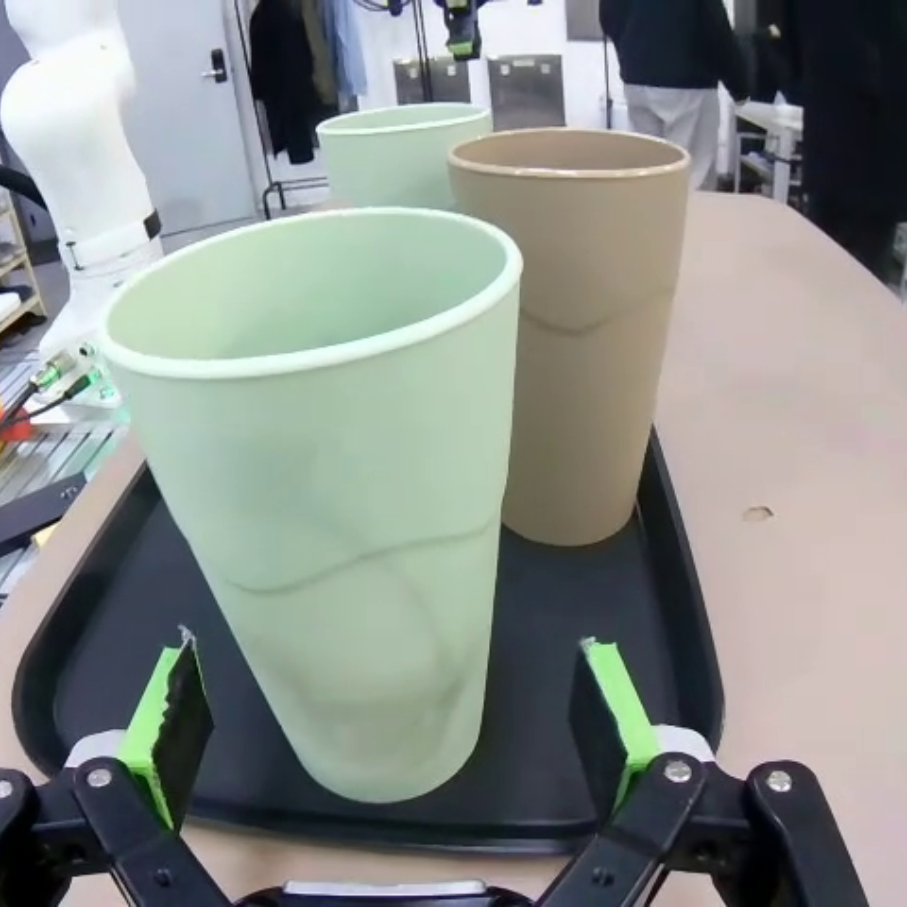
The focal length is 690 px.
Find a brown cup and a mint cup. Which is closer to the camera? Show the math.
Brown cup: pixel (592, 203), depth ≈ 18.4 cm
Mint cup: pixel (310, 367), depth ≈ 9.8 cm
Compare the depths: 9.8 < 18.4
Answer: mint cup
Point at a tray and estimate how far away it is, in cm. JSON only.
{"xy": [626, 590], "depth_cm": 25.7}
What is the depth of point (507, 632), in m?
0.249
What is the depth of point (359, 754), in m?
0.179
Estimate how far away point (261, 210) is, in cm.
380.4
